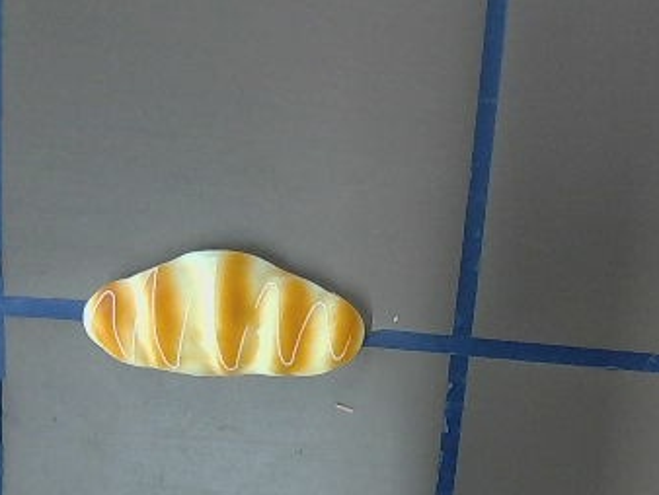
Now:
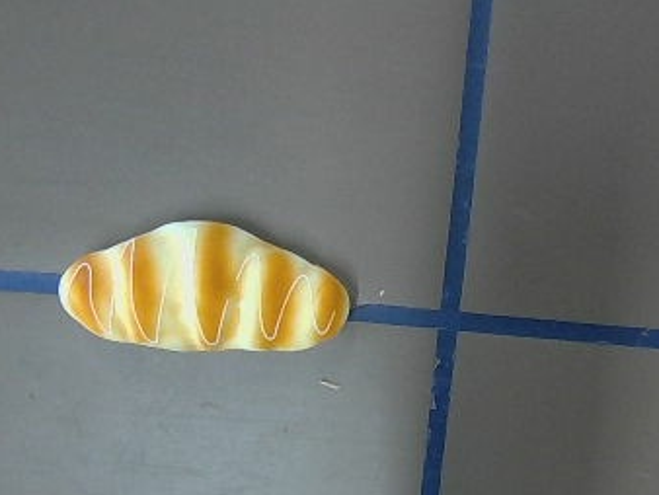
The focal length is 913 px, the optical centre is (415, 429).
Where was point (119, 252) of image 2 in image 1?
[142, 280]
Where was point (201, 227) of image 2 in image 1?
[221, 256]
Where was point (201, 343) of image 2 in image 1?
[221, 369]
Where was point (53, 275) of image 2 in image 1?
[77, 302]
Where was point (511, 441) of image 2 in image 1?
[522, 463]
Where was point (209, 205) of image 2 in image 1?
[228, 235]
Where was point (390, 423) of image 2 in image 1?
[404, 446]
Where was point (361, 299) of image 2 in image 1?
[376, 325]
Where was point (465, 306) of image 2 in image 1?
[476, 333]
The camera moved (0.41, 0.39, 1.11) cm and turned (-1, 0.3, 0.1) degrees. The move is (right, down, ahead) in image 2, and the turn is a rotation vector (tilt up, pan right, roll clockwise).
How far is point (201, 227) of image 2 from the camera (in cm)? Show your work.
In image 1: (221, 256)
Lens distortion: small
Corrected for the turn = (221, 256) rotated by (1, -0.3, -0.1) degrees = (215, 240)
Parallax in x = 215 - 201 = 14 px
Pixels from centre = 215 - 415 = -200 px
Depth = (focal length * move right - pixels from centre * move ahead) / parallax = (913 * 0.41 - (-200) * 1.11) / 14 = (374.33 - (-222)) / 14 = 596.33 / 14 = 42.6 cm
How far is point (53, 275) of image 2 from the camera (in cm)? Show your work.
In image 1: (77, 302)
Lens distortion: small
Corrected for the turn = (77, 302) rotated by (1, -0.3, -0.1) degrees = (70, 286)
Parallax in x = 70 - 53 = 17 px
Pixels from centre = 70 - 415 = -345 px
Depth = (focal length * move right - pixels from centre * move ahead) / parallax = (913 * 0.41 - (-345) * 1.11) / 17 = (374.33 - (-382.95)) / 17 = 757.28 / 17 = 44.5 cm
